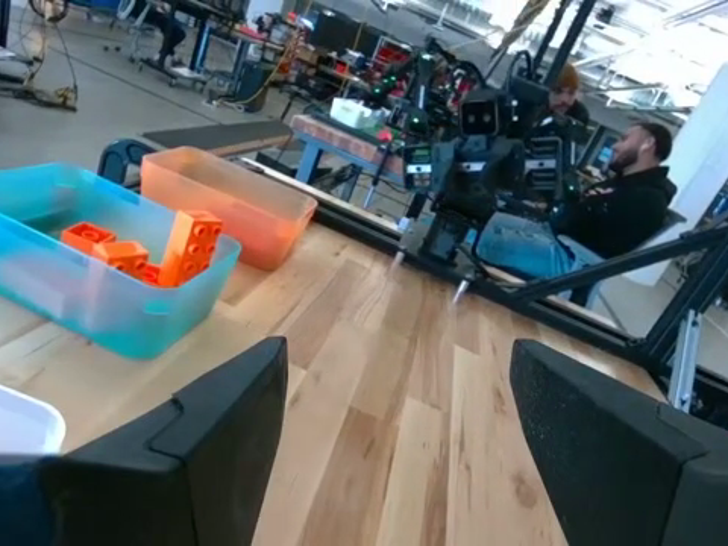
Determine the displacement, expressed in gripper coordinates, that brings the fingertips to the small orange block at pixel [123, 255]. Left by 179 millimeters, down by 47 millimeters and forward by 229 millimeters
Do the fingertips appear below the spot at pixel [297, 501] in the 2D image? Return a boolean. False
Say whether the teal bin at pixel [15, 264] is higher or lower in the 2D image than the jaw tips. Higher
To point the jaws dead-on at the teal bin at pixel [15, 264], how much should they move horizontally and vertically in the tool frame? Left by 251 millimeters and down by 51 millimeters
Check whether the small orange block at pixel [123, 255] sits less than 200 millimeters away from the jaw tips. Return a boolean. False
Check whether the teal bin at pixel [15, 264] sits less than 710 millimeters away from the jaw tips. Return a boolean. True
